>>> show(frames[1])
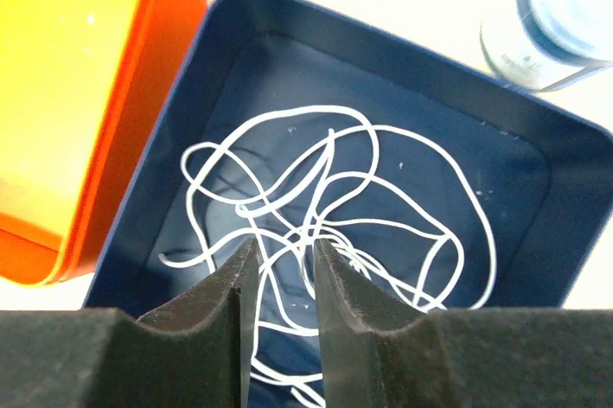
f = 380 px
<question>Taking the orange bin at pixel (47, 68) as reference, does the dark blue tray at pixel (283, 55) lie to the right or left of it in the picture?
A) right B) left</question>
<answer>A) right</answer>
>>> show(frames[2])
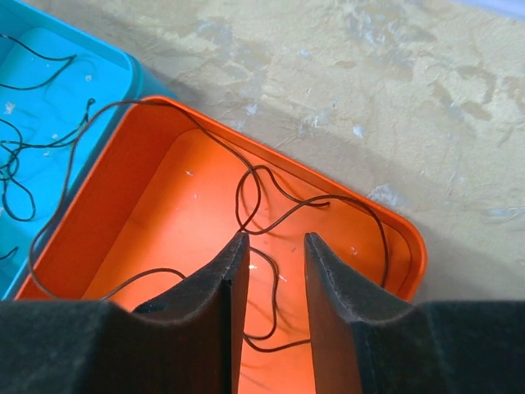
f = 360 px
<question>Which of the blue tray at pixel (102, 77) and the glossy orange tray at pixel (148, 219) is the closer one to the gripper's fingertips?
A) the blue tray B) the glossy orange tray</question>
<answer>B) the glossy orange tray</answer>
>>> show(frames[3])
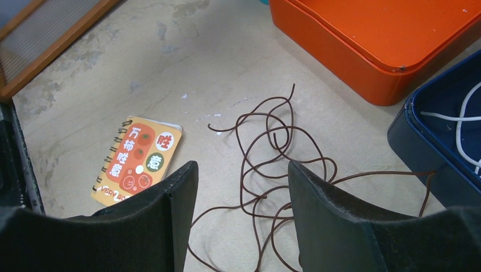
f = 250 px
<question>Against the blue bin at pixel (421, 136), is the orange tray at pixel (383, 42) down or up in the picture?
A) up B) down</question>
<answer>A) up</answer>
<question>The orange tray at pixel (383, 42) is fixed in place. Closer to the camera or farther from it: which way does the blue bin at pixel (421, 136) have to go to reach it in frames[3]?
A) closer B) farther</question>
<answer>B) farther</answer>
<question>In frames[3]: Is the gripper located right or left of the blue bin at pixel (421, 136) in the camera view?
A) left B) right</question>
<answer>A) left</answer>
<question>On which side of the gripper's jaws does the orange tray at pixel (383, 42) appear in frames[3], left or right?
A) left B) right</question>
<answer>B) right</answer>
